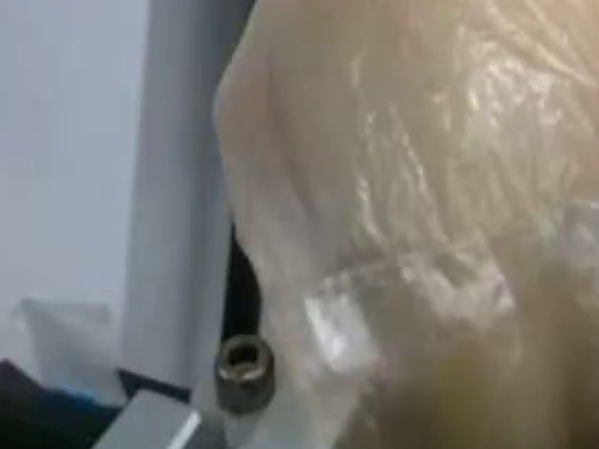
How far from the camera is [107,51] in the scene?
2.602 ft

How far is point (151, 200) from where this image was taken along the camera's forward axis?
844 mm

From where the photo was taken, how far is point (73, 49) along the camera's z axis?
806mm

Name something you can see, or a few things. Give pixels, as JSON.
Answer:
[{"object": "ball", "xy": [515, 154]}]

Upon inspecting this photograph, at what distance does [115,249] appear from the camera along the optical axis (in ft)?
2.685

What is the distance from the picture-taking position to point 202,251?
0.983 metres

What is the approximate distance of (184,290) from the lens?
0.960 metres

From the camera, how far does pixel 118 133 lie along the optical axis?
80.0 cm

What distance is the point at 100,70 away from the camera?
0.799 meters
